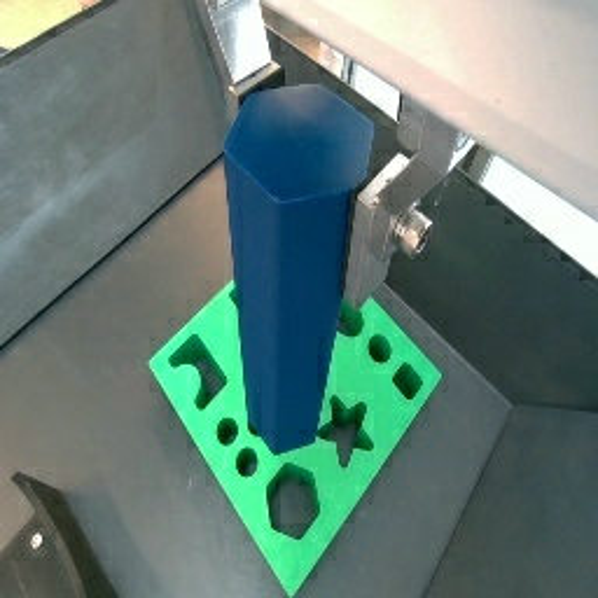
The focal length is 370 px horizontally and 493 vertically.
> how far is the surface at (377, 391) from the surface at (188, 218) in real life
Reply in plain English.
In the real scene, the surface at (188, 218) and the surface at (377, 391) are separated by 0.333 m, point to point.
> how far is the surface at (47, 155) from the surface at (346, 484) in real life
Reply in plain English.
In the real scene, the surface at (346, 484) and the surface at (47, 155) are separated by 0.475 m, point to point.
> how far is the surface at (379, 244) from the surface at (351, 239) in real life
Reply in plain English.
In the real scene, the surface at (351, 239) and the surface at (379, 244) are separated by 0.012 m, point to point.
